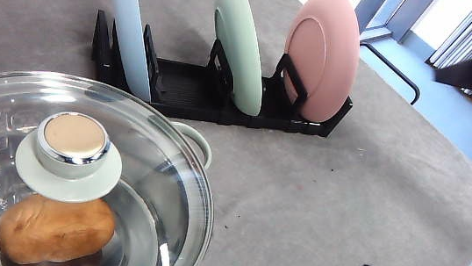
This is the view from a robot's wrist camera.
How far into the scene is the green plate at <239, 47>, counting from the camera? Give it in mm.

510 millimetres

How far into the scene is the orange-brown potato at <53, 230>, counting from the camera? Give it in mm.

328 millimetres

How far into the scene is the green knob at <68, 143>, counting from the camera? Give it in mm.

263 millimetres

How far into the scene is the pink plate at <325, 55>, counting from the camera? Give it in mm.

569 millimetres

